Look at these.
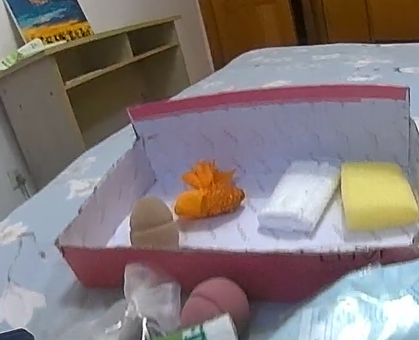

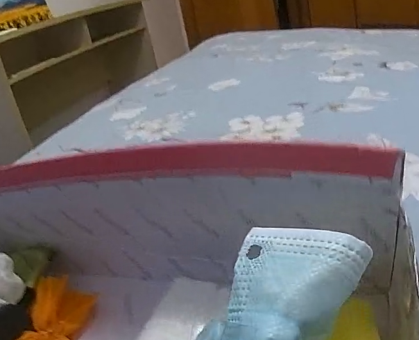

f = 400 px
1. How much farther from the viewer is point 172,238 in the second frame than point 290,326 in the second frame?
roughly 10.5 centimetres
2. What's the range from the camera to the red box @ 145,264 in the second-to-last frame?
roughly 26.4 centimetres
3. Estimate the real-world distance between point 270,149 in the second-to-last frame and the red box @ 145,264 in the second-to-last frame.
roughly 17.7 centimetres
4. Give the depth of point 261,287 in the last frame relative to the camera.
roughly 10.6 centimetres
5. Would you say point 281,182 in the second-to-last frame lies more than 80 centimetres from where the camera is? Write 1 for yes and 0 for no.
0
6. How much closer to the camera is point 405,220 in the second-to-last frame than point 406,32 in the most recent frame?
73.6 centimetres
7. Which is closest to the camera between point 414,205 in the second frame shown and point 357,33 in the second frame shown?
point 414,205 in the second frame shown
